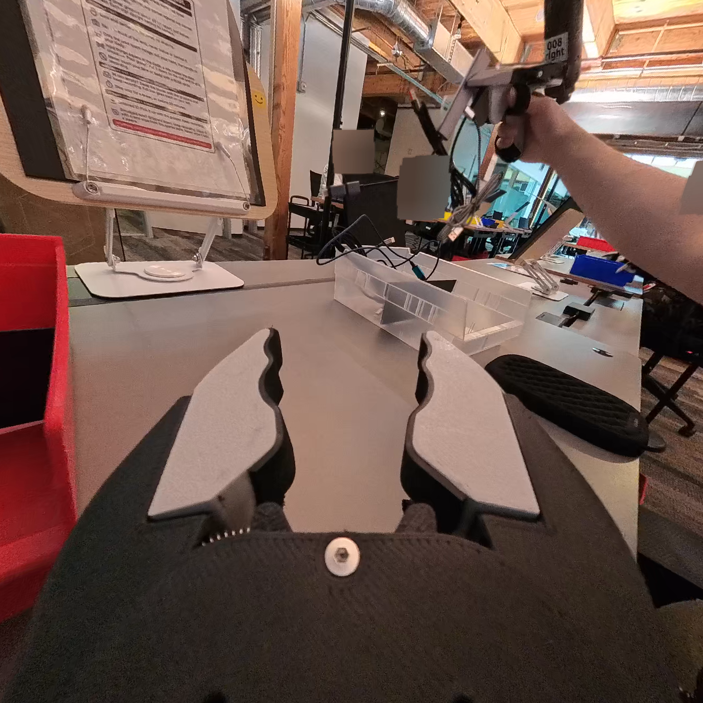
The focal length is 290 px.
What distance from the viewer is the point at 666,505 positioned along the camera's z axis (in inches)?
47.88

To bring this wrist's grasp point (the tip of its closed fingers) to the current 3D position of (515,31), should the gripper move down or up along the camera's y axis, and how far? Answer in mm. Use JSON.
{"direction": "up", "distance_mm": 4908}

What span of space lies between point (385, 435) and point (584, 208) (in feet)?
1.50

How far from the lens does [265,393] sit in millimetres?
90

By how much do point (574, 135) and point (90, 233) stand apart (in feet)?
9.41

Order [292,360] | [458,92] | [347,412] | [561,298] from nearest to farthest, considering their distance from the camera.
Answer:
[347,412]
[292,360]
[458,92]
[561,298]

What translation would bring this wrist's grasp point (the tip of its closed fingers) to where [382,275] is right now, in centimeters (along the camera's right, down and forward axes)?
(4.9, -10.9, 31.8)

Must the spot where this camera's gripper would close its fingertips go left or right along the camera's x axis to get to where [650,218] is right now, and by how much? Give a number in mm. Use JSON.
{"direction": "right", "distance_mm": 371}

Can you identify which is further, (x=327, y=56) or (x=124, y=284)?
(x=327, y=56)

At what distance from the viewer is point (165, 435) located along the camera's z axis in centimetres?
7.7

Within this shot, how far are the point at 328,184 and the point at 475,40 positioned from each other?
4.99m

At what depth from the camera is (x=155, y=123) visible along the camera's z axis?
1.269ft

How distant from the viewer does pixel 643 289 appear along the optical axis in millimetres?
1667

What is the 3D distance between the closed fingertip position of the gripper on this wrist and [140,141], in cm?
43.9

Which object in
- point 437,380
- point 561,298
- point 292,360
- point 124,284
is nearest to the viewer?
point 437,380

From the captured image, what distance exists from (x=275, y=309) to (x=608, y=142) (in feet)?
23.63

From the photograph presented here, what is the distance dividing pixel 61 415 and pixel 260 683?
120 millimetres

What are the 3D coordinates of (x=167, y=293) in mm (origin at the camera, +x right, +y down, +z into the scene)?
(-287, -90, 460)

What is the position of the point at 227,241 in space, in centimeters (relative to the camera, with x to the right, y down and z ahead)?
(-165.2, -146.6, 394.3)

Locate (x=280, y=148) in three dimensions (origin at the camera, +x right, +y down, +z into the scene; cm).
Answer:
(-66.1, -189.5, 275.3)

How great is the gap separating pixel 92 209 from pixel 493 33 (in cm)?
568.9

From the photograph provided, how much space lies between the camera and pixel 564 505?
6.1 cm

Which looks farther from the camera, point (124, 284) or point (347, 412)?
point (124, 284)

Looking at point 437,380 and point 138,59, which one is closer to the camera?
point 437,380

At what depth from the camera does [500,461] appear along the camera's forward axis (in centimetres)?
7.0

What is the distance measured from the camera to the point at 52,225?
2.00 metres

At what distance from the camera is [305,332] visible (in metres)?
0.44
